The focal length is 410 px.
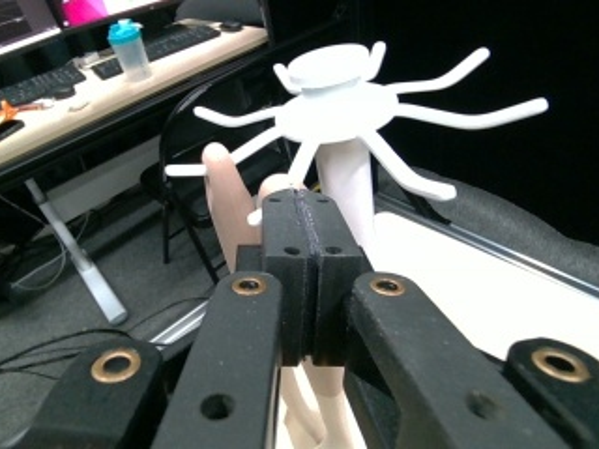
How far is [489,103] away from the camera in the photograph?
1.30m

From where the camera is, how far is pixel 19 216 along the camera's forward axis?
1705 mm

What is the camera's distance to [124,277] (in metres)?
1.59

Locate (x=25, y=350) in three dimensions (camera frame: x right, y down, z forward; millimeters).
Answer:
(-982, 453, 1372)

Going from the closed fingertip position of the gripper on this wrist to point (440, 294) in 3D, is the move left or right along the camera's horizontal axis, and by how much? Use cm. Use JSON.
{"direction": "right", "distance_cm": 19.5}

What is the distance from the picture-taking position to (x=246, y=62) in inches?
42.93

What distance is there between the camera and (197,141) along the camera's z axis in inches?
43.14

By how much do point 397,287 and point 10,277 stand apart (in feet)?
6.79

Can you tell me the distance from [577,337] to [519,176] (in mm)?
983

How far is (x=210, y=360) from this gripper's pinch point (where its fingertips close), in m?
0.06

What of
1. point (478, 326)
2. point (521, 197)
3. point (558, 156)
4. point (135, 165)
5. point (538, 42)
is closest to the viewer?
point (478, 326)

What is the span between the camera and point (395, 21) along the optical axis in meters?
1.38

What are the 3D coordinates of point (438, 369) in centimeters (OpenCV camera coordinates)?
(1.9, 2.0, 5.7)

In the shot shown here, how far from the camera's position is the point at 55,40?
129.5 cm

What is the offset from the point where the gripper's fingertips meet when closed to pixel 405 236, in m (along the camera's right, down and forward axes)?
(0.171, 0.018, 0.570)

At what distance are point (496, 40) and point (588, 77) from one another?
25.1cm

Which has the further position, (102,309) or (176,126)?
(102,309)

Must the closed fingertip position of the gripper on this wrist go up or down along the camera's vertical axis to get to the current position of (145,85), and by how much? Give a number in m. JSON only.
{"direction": "up", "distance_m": 0.399}

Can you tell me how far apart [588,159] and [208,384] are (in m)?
1.42

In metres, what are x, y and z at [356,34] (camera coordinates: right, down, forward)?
(0.187, -0.633, 1.368)

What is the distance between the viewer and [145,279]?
157.2 cm

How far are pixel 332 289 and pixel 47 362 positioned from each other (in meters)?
1.59

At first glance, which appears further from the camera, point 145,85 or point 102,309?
point 102,309

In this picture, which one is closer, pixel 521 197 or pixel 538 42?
pixel 538 42

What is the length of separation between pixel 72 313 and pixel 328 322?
1677 mm

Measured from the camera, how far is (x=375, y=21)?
142.8cm

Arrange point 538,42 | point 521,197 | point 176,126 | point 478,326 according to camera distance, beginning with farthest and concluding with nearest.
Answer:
point 521,197, point 538,42, point 176,126, point 478,326
